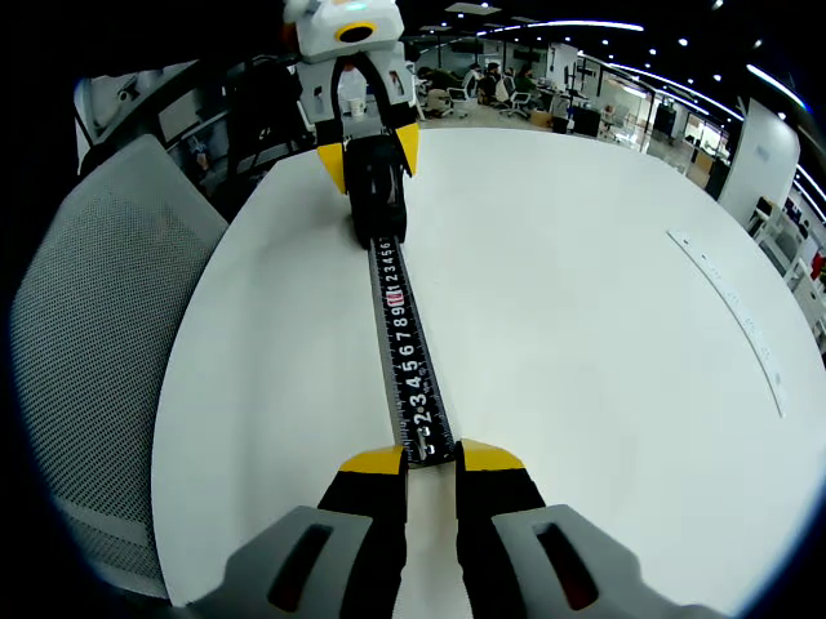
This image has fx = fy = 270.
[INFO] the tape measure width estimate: 1.0 in
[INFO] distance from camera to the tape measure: 5.1 in
